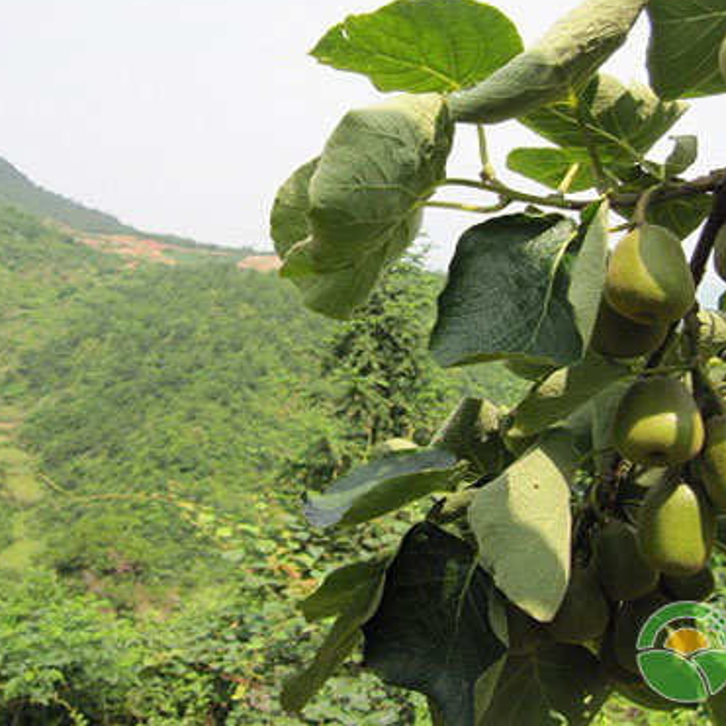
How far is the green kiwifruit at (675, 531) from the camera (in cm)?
53.0
